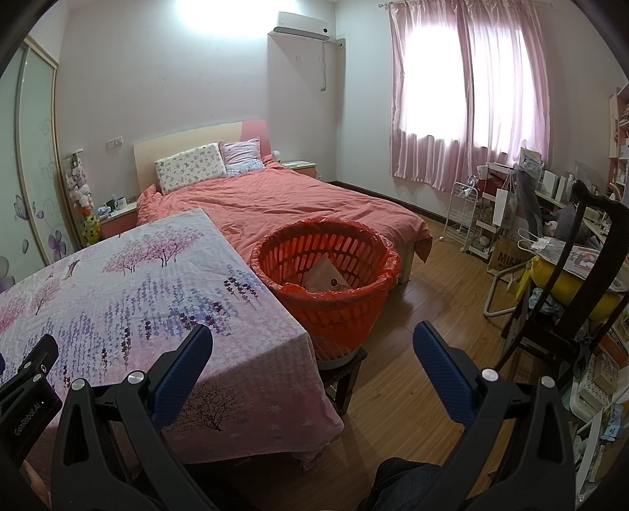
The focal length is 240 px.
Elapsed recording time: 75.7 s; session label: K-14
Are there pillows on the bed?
Yes, there are.

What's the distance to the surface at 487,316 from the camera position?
1.15 meters

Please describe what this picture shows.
The picture shows a bedroom with a bed, a cloth-covered surface, a basket, a curtained window and a cluttered area on the right, with dark gripper parts visible in the foreground.

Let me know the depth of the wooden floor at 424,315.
1.23 meters

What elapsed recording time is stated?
The stated elapsed recording time is 75.7 s.

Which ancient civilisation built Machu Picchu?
The Inca civilisation.

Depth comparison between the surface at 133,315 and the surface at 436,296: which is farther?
the surface at 436,296

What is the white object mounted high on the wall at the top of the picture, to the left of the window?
It is an air conditioner.

